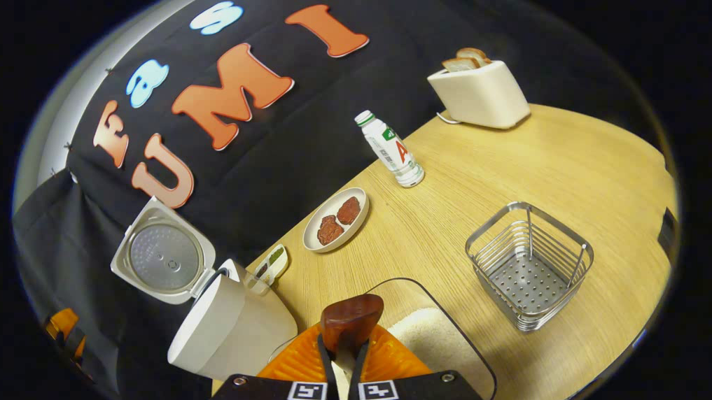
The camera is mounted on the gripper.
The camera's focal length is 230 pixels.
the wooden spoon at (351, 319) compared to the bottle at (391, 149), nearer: the wooden spoon
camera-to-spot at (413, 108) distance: 75 centimetres
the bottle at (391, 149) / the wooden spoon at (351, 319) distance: 39 centimetres
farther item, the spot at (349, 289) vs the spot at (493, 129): the spot at (493, 129)
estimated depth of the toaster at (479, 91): 35 centimetres
